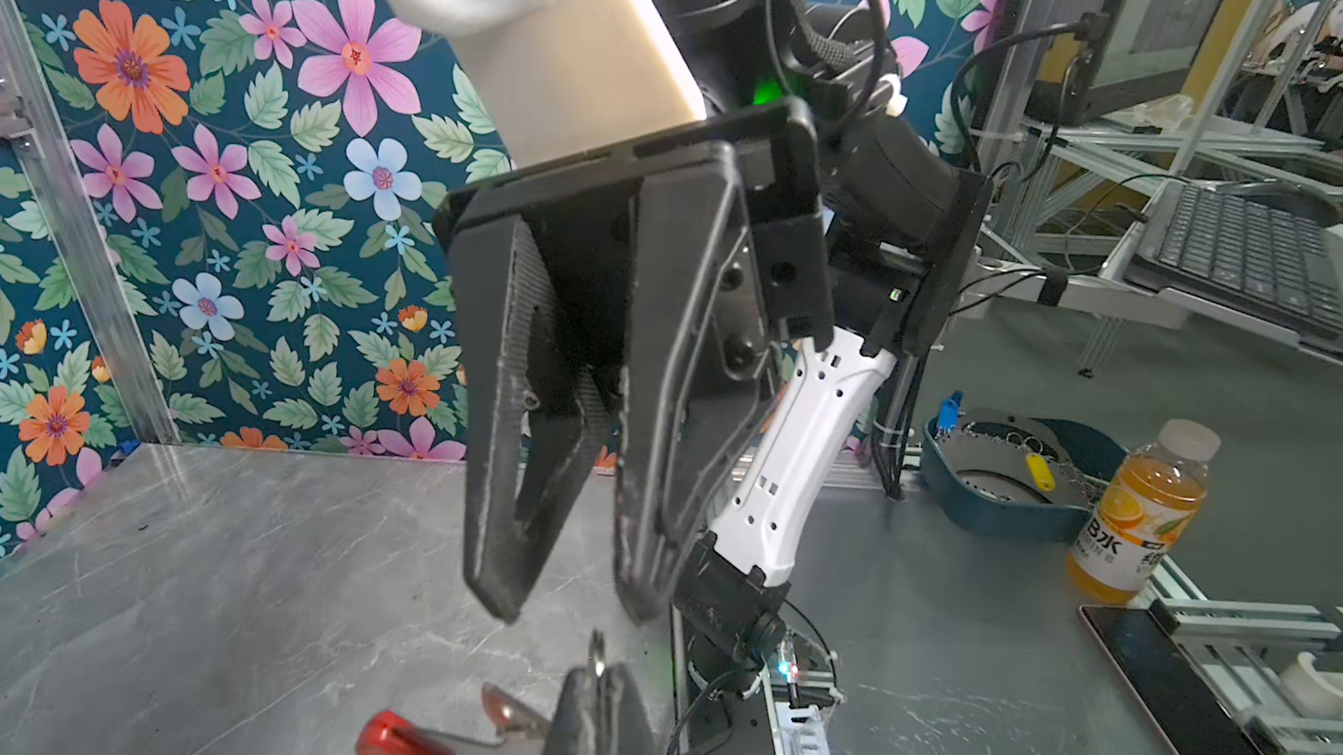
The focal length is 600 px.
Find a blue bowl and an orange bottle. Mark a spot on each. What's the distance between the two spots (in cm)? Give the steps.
Blue bowl: at (1013, 486), depth ~ 75.4 cm
Orange bottle: at (1139, 524), depth ~ 59.3 cm
Gap across the image ~ 1.6 cm
Depth gap = 75.4 - 59.3 = 16.1 cm
Distance = sqrt(gap across the image**2 + depth gap**2) = sqrt(1.6**2 + 16.1**2) = 16.2 cm
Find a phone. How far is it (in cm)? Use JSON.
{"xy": [1170, 700], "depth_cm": 55.5}
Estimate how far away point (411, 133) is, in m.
0.655
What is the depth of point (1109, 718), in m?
0.546
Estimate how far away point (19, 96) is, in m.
0.633
